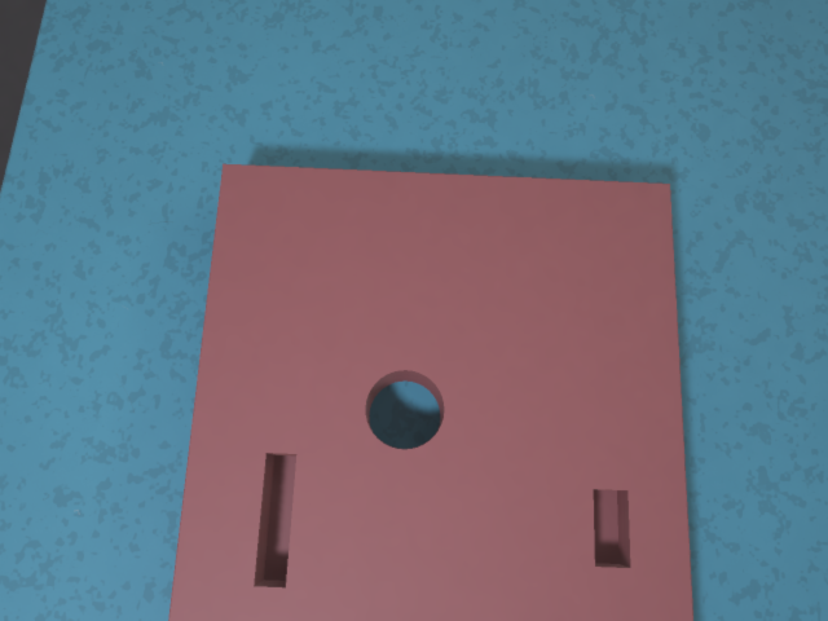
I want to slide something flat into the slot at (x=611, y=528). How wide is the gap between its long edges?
1.2 centimeters
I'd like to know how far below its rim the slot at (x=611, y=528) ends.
1.2 centimeters
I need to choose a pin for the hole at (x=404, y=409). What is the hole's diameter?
2.7 centimeters
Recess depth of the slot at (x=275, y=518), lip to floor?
1.6 centimeters
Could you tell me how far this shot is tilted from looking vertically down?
14°
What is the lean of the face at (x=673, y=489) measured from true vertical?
90°
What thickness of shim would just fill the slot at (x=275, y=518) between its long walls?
1.0 centimeters
